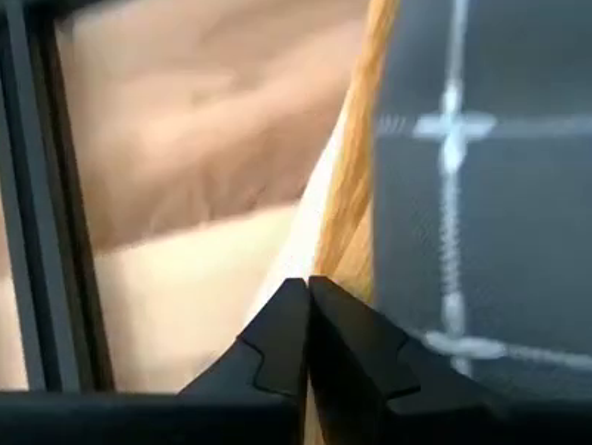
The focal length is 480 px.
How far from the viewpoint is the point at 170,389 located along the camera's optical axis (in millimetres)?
165

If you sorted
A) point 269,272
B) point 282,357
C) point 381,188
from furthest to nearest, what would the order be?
point 269,272 → point 381,188 → point 282,357

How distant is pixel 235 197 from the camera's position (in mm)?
169

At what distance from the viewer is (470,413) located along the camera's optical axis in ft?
0.13

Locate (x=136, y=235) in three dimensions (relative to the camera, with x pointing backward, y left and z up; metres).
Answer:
(-0.172, 0.059, -0.005)

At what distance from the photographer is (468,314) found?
4.29 inches

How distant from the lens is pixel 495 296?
10.9cm

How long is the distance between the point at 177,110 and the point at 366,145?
88mm

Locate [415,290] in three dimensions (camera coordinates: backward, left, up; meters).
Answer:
(-0.111, -0.027, -0.015)

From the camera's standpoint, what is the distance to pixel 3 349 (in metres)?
0.17

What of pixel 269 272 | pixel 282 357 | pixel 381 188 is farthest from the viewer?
pixel 269 272

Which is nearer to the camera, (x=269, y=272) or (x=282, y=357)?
(x=282, y=357)

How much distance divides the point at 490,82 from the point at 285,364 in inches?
3.39

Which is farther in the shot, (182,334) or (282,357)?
(182,334)

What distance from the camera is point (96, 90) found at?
0.593 feet

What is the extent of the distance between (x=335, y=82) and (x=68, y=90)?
0.11m

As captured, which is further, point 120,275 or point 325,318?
point 120,275

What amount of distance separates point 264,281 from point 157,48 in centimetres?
9.8

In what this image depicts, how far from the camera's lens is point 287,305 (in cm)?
8.7

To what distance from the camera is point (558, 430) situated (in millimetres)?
36

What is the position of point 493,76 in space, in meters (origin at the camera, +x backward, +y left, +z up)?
(-0.116, -0.046, 0.034)

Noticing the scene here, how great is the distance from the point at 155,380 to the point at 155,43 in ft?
0.41

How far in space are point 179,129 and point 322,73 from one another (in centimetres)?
5.6
